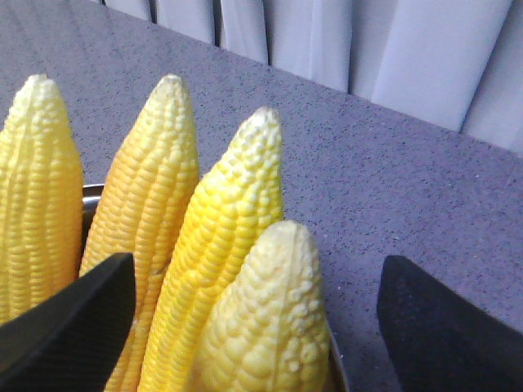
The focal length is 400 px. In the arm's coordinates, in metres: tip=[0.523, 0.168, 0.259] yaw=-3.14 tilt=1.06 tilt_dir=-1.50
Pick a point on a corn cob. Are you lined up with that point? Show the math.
Corn cob: pixel (237, 200)
Going straight down, the gripper lands at: (261, 283)
Gap right in the picture ≈ -0.010 m
Gap up in the picture ≈ 0.035 m
Picture right, in the arm's axes = (cos(yaw), sin(yaw)) = (cos(-3.14), sin(-3.14)) = (-1.000, -0.002)
Picture up, in the arm's axes = (-sin(yaw), cos(yaw)) = (0.002, -1.000)
Move = gap right × picture right + gap up × picture up = -0.010 × (-1.000, -0.002) + 0.035 × (0.002, -1.000) = (0.010, -0.035) m
Target = tip + move = (0.523, 0.168) + (0.010, -0.035) = (0.533, 0.133) m
Distance to move = √(0.010² + (-0.035)²) = 0.036 m
Lined up (within 0.02 m)? 0.036 ≥ 0.02, so no
